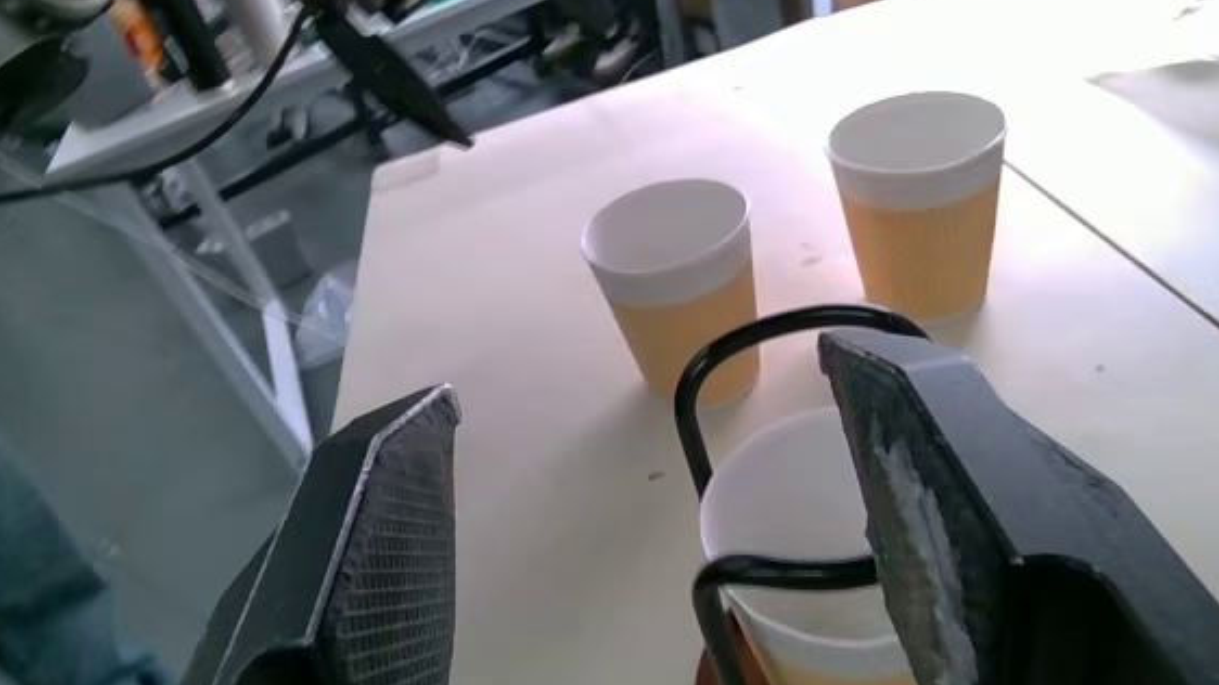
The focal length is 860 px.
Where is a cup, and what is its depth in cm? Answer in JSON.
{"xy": [914, 157], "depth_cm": 37.4}
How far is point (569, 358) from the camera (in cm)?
44.5
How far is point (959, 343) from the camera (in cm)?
38.3
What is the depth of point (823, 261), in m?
0.454
